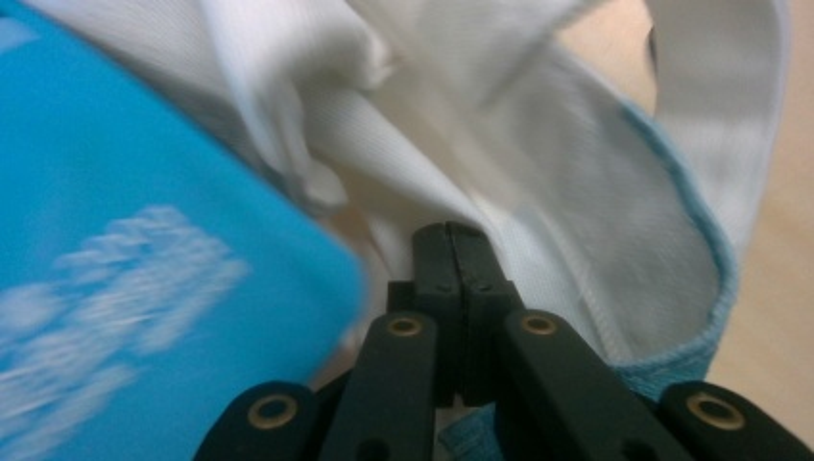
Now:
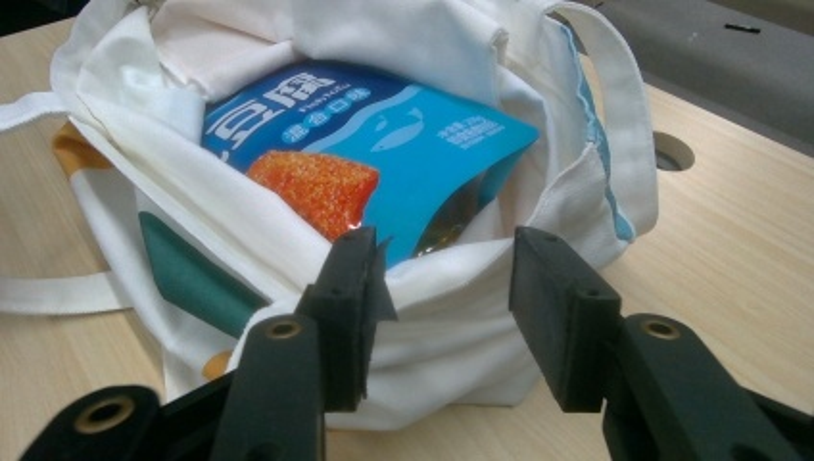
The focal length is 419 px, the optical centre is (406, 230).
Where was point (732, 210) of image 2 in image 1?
[802, 227]
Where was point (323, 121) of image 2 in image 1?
out of view
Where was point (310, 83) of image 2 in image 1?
out of view
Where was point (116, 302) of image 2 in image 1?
out of view
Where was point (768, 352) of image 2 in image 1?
out of view
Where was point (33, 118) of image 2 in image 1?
out of view
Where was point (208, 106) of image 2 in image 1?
out of view
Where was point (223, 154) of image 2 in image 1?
out of view
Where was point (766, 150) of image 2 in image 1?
out of view
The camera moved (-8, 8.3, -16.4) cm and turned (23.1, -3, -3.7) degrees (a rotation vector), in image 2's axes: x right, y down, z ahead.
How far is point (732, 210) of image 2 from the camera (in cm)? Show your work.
In image 1: (802, 227)
Lens distortion: small
Corrected for the turn = (802, 227) rotated by (-23.1, 3, 3.7) degrees = (883, 442)
Disparity in y = 442 - 210 = 232 px
Pixels from centre = 442 - 230 = 212 px
Depth = (focal length * move down - pixels from centre * move ahead) / disparity = (419 * 8.3 - 212 * (-16.4)) / 232 = (3477.7 - (-3476.8)) / 232 = 6954.5 / 232 = 30.0 cm
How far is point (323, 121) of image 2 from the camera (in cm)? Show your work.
In image 1: out of view, so can't triangulate
Estimated depth: about 22.3 cm
